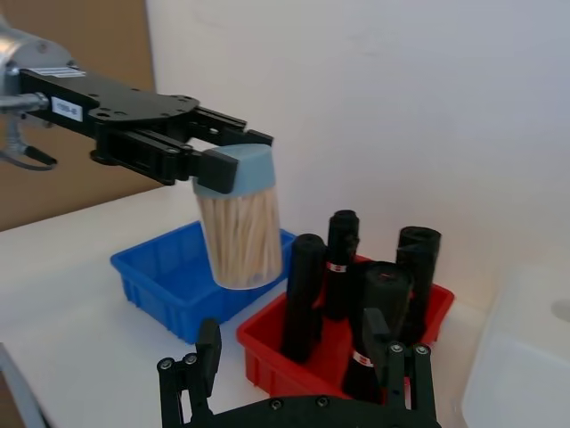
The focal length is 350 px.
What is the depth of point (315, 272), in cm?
37.0
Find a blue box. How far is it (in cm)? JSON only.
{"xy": [165, 271], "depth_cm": 57.7}
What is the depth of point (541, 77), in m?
0.403
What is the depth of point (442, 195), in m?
0.520
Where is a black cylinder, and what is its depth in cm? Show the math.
Location: (301, 327)
Opposite edges: (287, 296), (316, 299)
Size in pixels = √((316 - 287)² + (299 - 296)²) = 29 px
True size ≈ 3.2 cm
Distance = focal length · true size / size in pixels = 350 · 3.2 / 29 = 38.6 cm
